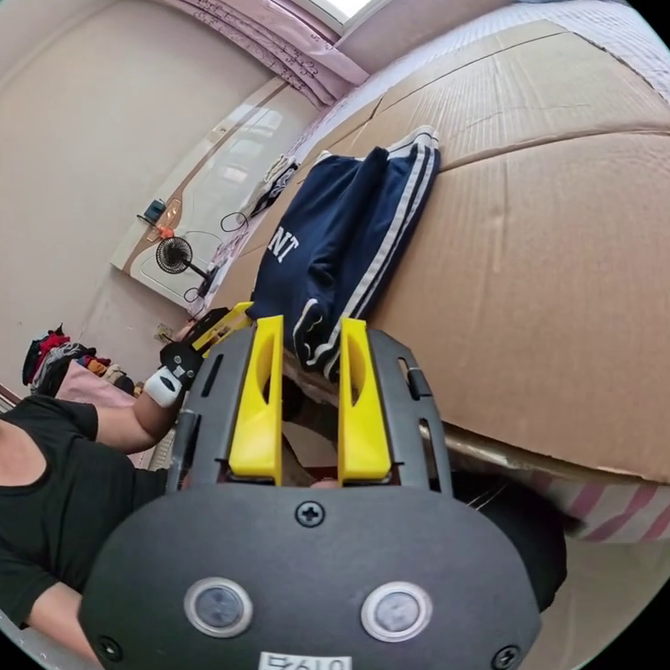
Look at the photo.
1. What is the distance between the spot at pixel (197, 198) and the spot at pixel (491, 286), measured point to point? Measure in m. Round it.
5.3 metres
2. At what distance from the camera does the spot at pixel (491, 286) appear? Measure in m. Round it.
0.5 metres
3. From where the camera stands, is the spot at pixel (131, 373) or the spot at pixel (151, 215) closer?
the spot at pixel (151, 215)
